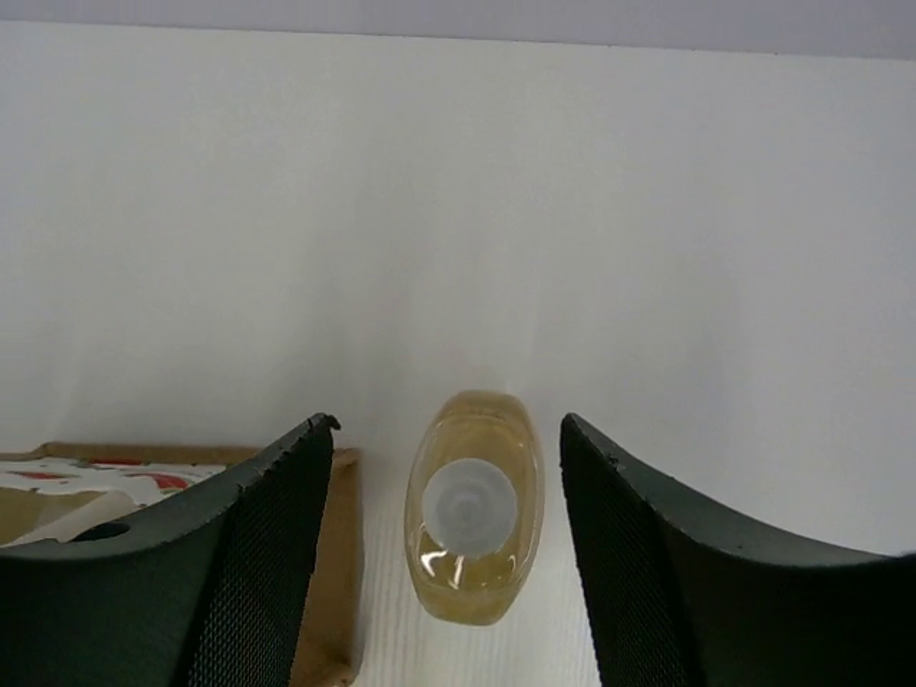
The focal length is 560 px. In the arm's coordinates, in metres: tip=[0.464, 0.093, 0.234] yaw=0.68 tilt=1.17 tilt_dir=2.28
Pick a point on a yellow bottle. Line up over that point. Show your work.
Yellow bottle: pixel (475, 490)
Going straight down, the gripper lands at: (457, 447)
Offset right in the picture ≈ 0.008 m
Offset up in the picture ≈ -0.016 m
Picture right, in the arm's axes = (cos(yaw), sin(yaw)) = (cos(0.68), sin(0.68)) = (0.778, 0.629)
Picture up, in the arm's axes = (-sin(yaw), cos(yaw)) = (-0.629, 0.778)
Move = offset right · picture right + offset up · picture up = 0.008 · (0.778, 0.629) + (-0.016) · (-0.629, 0.778) = (0.016, -0.007) m
New position = tip + move = (0.464, 0.093) + (0.016, -0.007) = (0.480, 0.086) m
Length of the move = √(0.016² + (-0.007)²) = 0.017 m
Lined up already (within 0.02 m)? 0.017 < 0.02, so yes
